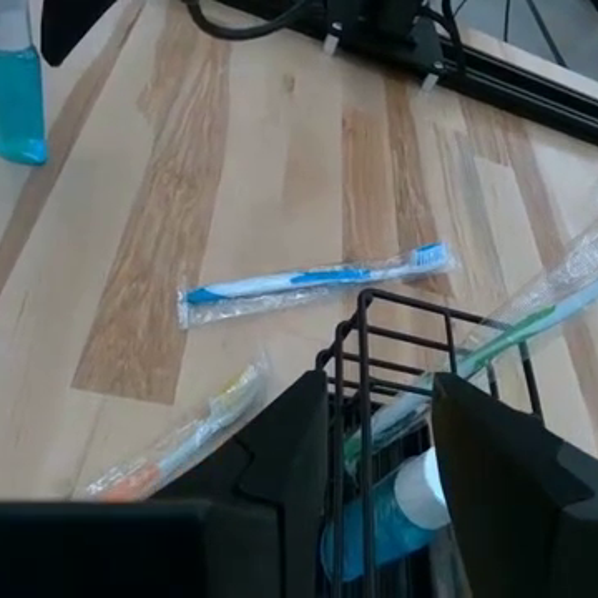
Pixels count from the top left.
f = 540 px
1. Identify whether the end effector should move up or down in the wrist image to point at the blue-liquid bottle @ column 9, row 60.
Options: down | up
up
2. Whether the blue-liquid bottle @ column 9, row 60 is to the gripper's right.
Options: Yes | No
No
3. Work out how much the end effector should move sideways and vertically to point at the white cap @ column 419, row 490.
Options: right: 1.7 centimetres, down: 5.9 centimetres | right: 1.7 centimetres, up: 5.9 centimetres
right: 1.7 centimetres, down: 5.9 centimetres
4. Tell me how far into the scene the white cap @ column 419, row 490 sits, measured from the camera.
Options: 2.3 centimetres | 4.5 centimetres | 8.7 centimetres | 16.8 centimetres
16.8 centimetres
